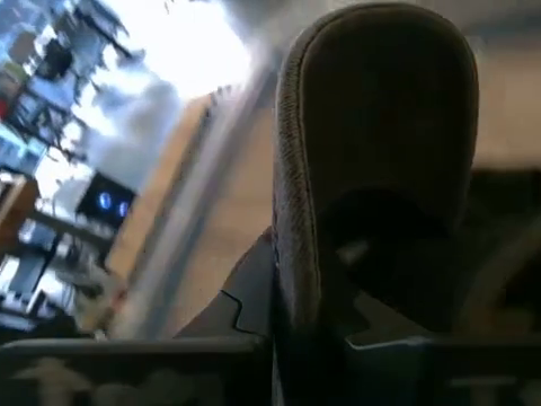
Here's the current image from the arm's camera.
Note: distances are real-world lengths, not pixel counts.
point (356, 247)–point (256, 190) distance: 24.8 centimetres
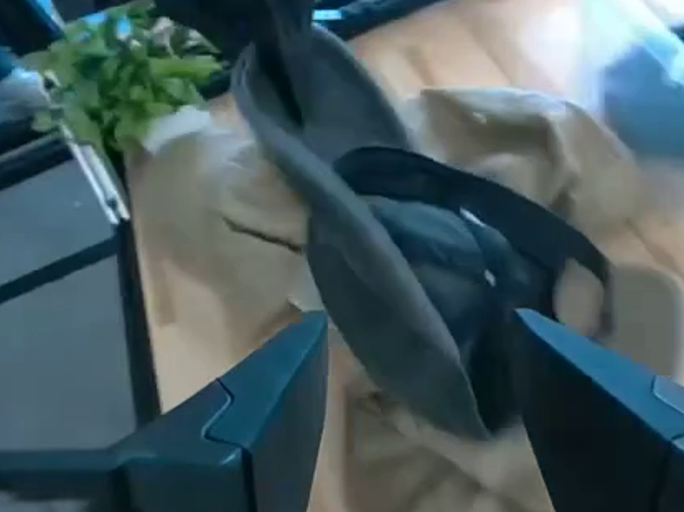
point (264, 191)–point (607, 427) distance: 44.0 centimetres
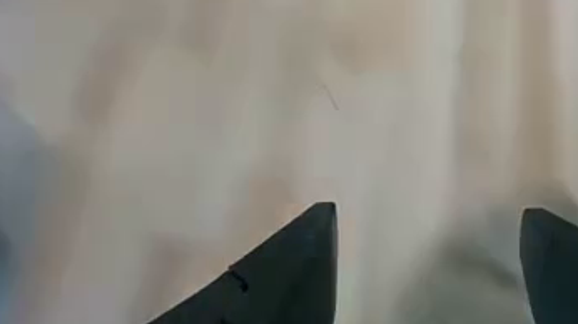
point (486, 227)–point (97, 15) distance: 31.9 centimetres
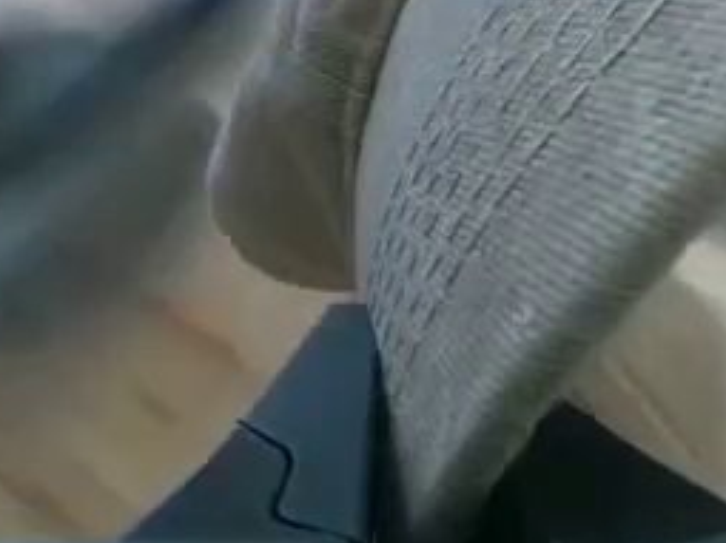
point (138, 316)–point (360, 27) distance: 39.5 centimetres
